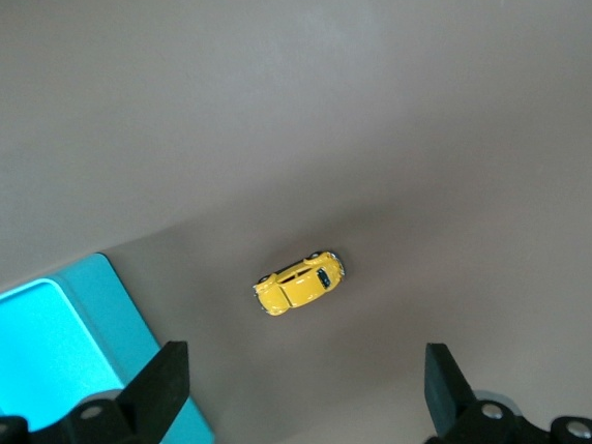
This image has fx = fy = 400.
Prompt: how far till the fingertips are even with the car at [295, 286]
a: 140 millimeters
b: 35 millimeters
c: 282 millimeters
d: 70 millimeters
Response: c

Prompt: How far should the hand move laterally to line up with the car at [295, 286]?
a: 34 millimeters left
b: 34 millimeters right
Response: a

